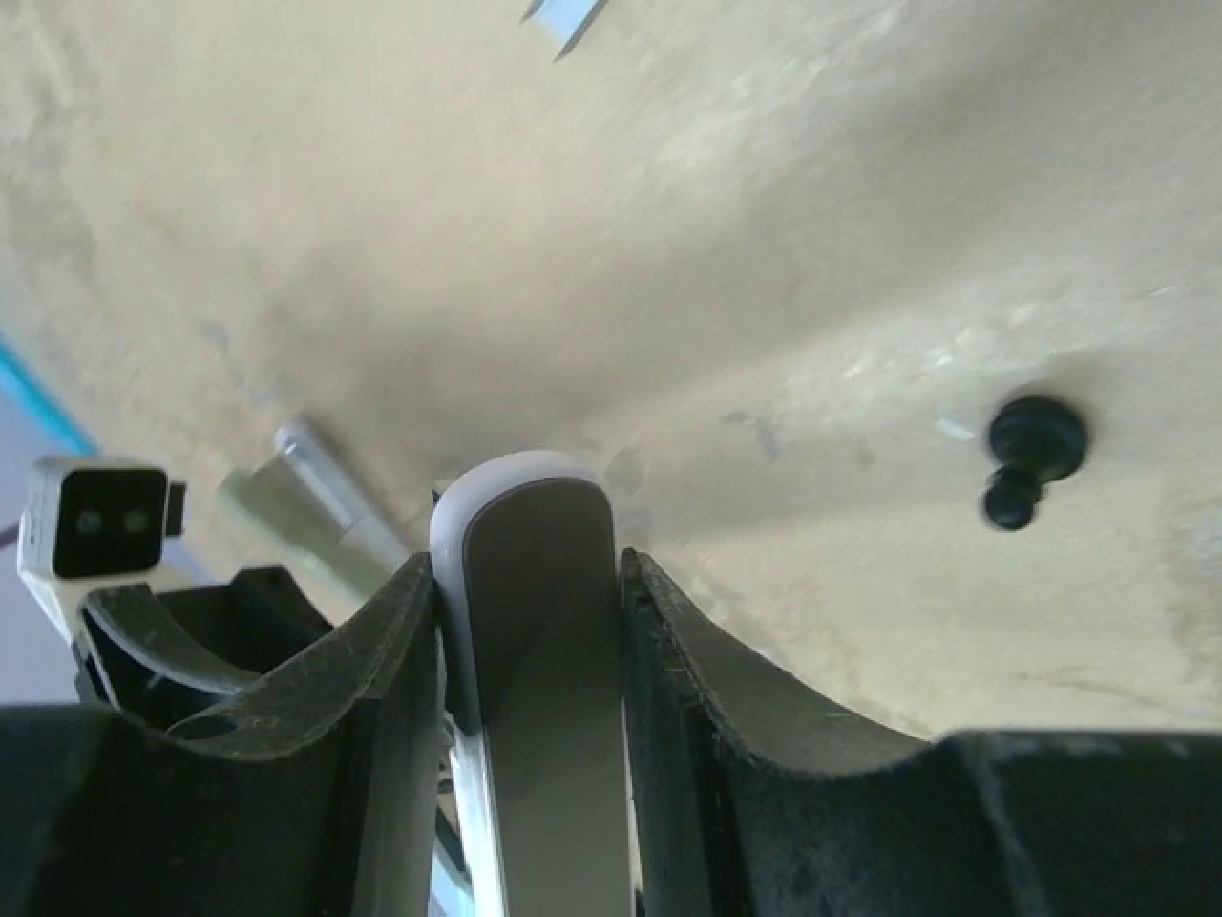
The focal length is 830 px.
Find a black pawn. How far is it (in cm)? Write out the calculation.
Position in the image: (1035, 430)
Opposite edges: (989, 428), (1049, 481)
Apparent size = sqrt((1049 - 989)^2 + (481 - 428)^2) = 80 px
Real size ≈ 1.7 cm
Distance from the camera = focal length * real size / apparent size = 830 * 1.7 / 80 = 17.6 cm
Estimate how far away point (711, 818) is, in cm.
7.3
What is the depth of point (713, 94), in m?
0.188
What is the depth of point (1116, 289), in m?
0.163
